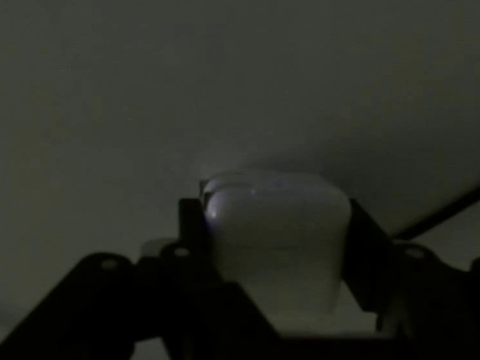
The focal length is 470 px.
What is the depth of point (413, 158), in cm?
17.8
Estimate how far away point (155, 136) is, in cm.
17.6
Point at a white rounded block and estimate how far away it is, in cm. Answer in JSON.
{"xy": [279, 245], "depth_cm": 14.7}
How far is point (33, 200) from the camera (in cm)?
18.8
